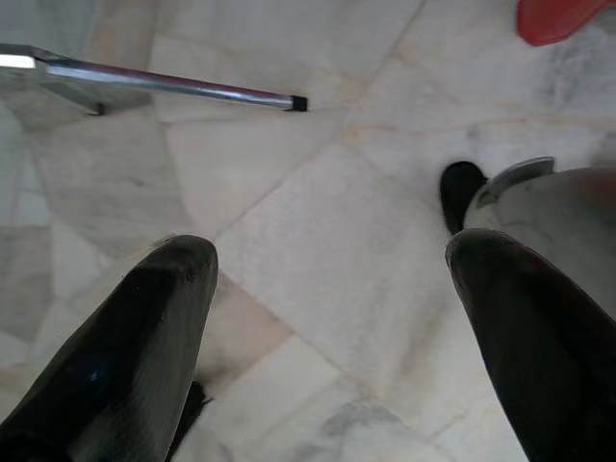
**Would you say point column 573, row 122 sits under 24 centimeters away from the camera? (yes/no)**
No.

**Which is farther out, point column 83, row 78 or point column 364, row 320?**
Point column 364, row 320.

**please estimate depth for point column 143, row 164
Answer in centimetres.**
72.1 centimeters.

**What distance is point column 550, row 135 from the camera at, in centimetres?**
57.0 centimeters.

**Need depth of point column 562, row 150 from the camera. Answer in centimetres.**
57.0 centimeters.

**In this picture, how far from the camera is point column 93, row 108, in centimetres?**
72.6 centimeters.

**how far is point column 364, row 320 from point column 93, row 108 in real life
Answer in centimetres.**
62.8 centimeters.

**I need the actual distance from point column 562, row 150 to point column 143, row 164, not the on-screen one. Answer in centimetres.**
69.4 centimeters.

